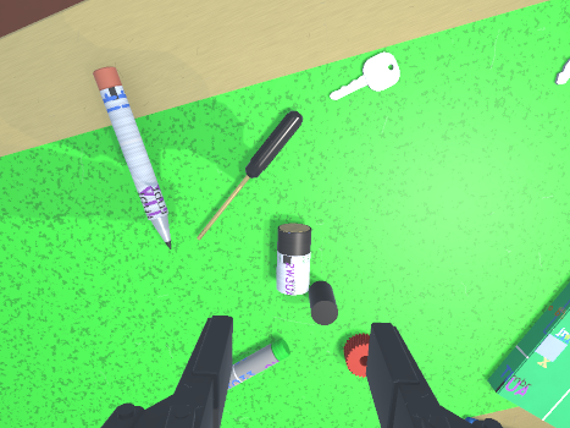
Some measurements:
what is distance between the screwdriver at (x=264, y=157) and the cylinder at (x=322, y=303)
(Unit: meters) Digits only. 0.117
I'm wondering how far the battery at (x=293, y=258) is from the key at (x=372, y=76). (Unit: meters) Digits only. 0.145
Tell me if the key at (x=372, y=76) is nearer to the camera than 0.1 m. Nope.
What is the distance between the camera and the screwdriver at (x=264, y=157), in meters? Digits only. 0.300
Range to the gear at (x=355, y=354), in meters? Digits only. 0.336
